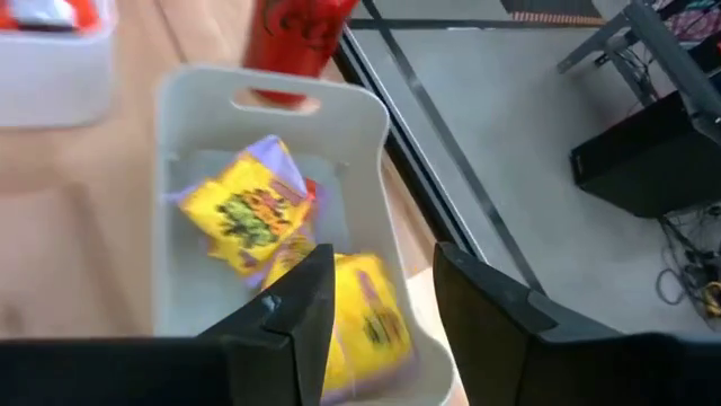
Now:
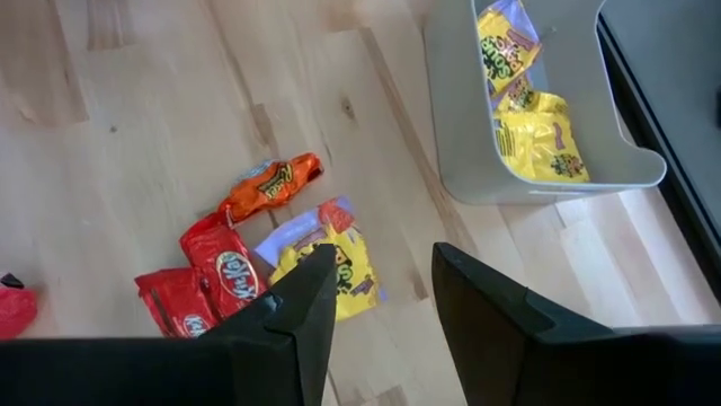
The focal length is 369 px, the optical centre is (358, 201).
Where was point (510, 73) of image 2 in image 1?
[274, 237]
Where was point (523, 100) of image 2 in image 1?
hidden
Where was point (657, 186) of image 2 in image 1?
hidden
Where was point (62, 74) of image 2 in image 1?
out of view
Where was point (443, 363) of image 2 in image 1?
out of view
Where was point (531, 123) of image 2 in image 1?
hidden
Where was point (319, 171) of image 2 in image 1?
out of view
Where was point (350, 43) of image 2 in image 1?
[46, 208]
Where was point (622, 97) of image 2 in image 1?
[439, 228]
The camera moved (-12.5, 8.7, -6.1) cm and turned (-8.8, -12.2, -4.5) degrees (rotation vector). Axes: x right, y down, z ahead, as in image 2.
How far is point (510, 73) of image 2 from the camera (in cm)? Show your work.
Match in image 1: (274, 237)
Lens distortion: small
Corrected for the turn = (274, 237) rotated by (8.8, 12.2, 4.5) degrees = (354, 176)
Shift in x = 354 − 510 = -156 px
Pixels from centre = 354 − 358 = -4 px
Depth = (focal length × move right − pixels from centre × move ahead) / shift = (369 × (-12.5) − (-4) × (-6.1)) / (-156) = (-4612.5 − 24.4) / (-156) = -4636.9 / (-156) = 29.7 cm
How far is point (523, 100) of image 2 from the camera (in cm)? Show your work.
Match in image 1: hidden, so can't triangulate
Depth by eye ≈ 30.9 cm
